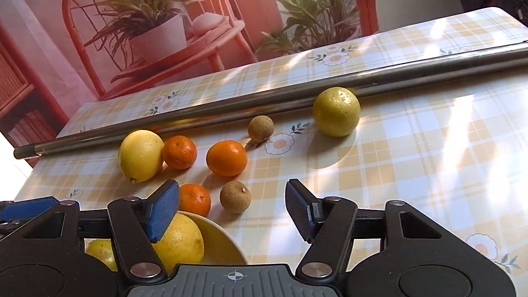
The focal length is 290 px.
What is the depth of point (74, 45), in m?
0.614
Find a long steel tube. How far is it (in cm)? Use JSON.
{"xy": [397, 77], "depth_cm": 26.6}
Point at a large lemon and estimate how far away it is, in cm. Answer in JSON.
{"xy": [337, 105], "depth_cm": 25.0}
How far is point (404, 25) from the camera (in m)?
1.193
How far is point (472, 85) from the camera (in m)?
0.231
